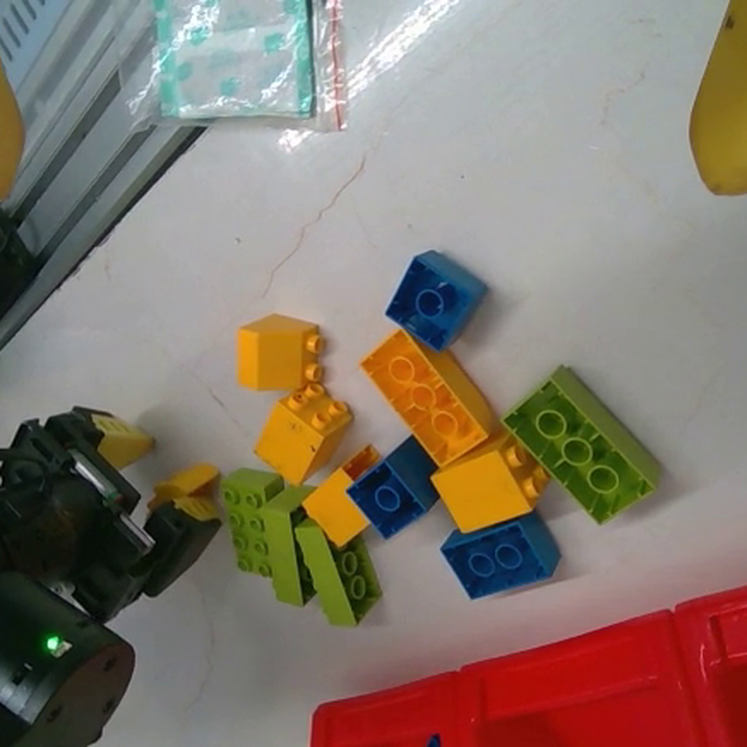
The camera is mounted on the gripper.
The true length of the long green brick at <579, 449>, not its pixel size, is 0.063 m.
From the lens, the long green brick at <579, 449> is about 0.294 m away.
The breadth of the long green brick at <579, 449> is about 0.037 m.
